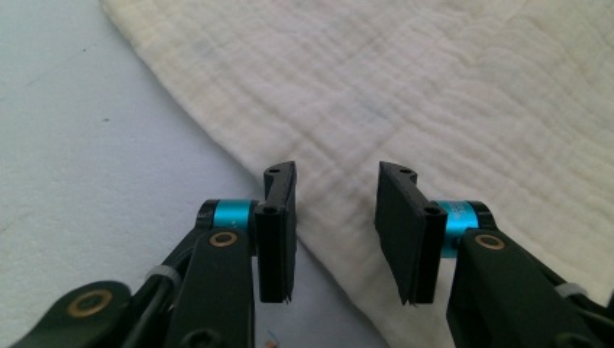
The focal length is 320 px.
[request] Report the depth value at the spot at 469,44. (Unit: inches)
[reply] I'd say 5.7in.
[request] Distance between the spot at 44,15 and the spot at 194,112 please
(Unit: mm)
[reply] ~101mm
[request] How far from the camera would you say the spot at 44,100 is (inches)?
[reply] 5.3in.
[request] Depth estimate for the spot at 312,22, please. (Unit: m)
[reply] Around 0.152m.
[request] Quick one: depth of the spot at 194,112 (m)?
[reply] I'd say 0.131m.
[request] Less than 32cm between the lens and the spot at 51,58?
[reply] yes
